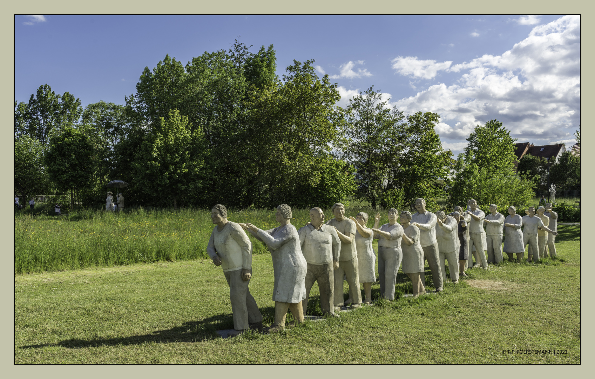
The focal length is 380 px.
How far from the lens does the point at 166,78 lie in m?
27.7

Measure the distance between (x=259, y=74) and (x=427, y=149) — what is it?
1460 cm

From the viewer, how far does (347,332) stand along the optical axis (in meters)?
5.48

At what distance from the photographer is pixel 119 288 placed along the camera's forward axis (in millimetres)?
8320

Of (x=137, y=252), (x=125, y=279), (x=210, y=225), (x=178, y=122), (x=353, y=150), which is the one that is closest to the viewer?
(x=125, y=279)

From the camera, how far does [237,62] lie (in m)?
31.0

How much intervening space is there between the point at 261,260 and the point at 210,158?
15048 millimetres

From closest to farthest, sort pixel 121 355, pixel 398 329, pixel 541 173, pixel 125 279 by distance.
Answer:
pixel 121 355 → pixel 398 329 → pixel 125 279 → pixel 541 173

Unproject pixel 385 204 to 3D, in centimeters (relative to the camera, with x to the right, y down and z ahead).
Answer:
(631, 104, 2691)

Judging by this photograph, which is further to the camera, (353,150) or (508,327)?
(353,150)

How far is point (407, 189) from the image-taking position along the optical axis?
90.8 feet

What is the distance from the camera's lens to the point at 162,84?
27.8 meters

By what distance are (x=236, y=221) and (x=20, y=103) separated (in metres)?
36.6

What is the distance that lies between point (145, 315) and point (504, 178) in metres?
24.3

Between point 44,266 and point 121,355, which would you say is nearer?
point 121,355

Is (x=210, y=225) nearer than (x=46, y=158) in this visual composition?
Yes

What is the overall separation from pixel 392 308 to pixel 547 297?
11.1 feet

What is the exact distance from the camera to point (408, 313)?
21.0 ft

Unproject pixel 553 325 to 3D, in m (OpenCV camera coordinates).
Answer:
(3.99, 2.12, 5.85)

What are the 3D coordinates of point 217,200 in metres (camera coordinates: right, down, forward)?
(-5.83, 0.78, 27.38)

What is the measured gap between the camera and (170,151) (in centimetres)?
2353

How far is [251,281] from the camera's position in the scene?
30.1ft

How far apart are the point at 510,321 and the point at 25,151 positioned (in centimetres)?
3696
